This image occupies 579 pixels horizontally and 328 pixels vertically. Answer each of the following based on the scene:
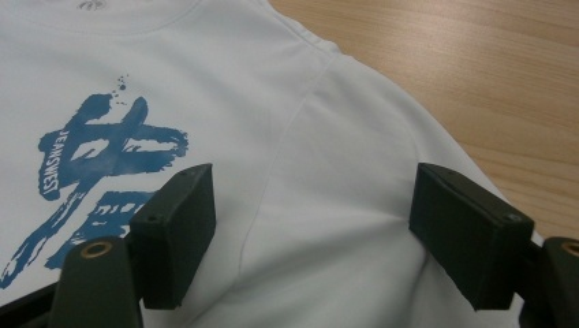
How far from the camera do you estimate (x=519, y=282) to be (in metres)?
0.064

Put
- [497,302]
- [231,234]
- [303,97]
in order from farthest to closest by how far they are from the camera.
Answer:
[303,97] > [231,234] > [497,302]

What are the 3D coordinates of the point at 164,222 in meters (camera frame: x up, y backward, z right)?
(-0.013, -0.063, -0.027)

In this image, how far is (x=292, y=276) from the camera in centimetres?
8.6

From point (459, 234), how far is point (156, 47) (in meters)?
0.145

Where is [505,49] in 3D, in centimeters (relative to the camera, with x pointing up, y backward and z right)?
(5.5, -14.2, 10.4)

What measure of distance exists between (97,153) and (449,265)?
0.117 meters

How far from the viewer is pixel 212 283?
3.33 inches

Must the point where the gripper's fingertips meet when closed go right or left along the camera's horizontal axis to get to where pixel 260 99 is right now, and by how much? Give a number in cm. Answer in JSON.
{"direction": "left", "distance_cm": 2.0}

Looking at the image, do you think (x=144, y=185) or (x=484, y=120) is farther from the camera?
(x=484, y=120)

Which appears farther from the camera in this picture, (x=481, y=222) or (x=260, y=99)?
(x=260, y=99)

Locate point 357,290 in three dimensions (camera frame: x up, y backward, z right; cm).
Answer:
(-3.5, -8.2, 1.9)

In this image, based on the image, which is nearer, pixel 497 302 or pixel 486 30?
pixel 497 302

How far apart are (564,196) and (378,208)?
7.4 centimetres

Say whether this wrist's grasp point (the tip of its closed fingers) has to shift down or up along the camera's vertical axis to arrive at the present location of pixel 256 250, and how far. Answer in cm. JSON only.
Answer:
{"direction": "down", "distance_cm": 1.9}

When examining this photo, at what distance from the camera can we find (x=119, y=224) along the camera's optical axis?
92 millimetres

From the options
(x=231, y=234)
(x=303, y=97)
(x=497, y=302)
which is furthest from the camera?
(x=303, y=97)

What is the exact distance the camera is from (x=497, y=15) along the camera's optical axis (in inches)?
6.00

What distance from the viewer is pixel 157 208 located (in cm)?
6.8

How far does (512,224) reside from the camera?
0.061m

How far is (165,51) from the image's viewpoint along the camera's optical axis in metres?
0.138

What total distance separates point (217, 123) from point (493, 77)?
0.408ft

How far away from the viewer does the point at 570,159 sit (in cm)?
11.5

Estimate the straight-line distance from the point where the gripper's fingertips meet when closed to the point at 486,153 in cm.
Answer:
7.0

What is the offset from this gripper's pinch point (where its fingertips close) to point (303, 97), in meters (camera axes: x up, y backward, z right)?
(0.033, -0.005, -0.003)

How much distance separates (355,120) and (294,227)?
0.046 meters

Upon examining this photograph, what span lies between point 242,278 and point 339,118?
6.4 centimetres
